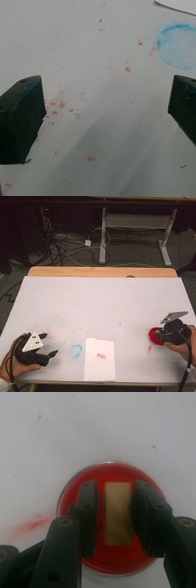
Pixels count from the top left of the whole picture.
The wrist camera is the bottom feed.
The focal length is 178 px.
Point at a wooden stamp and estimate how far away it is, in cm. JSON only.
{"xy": [118, 513], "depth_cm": 9.3}
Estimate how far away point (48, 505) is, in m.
0.134
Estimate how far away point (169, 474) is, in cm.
15.0
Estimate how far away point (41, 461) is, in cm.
14.2
